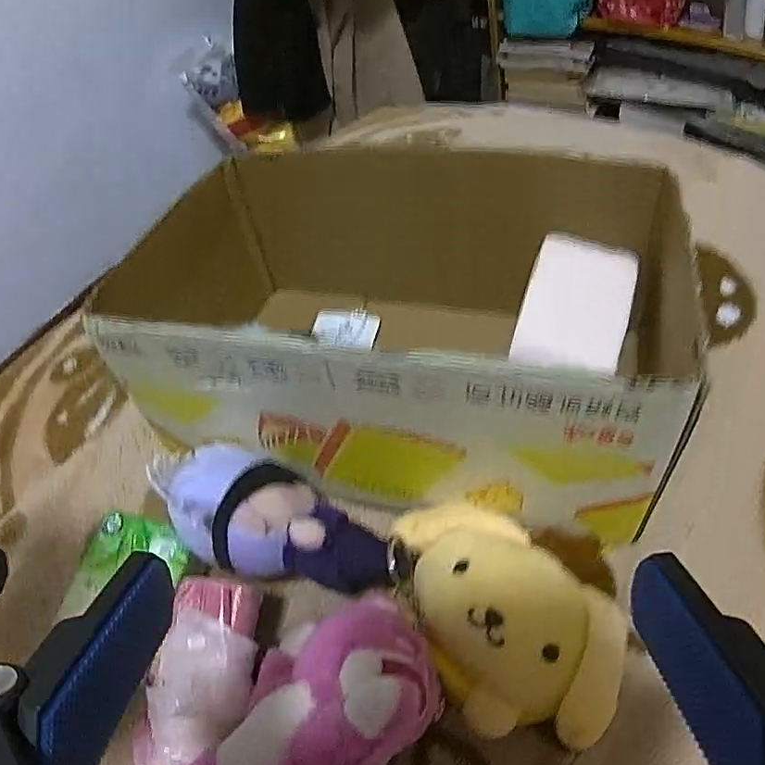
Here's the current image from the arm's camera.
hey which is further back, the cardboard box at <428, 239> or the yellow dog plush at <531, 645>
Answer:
The cardboard box.
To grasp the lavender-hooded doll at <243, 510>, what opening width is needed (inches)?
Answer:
1.9 in.
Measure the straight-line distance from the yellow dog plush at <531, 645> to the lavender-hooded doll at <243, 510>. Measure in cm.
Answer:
11.6 cm.
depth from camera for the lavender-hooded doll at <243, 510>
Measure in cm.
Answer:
20.9 cm.
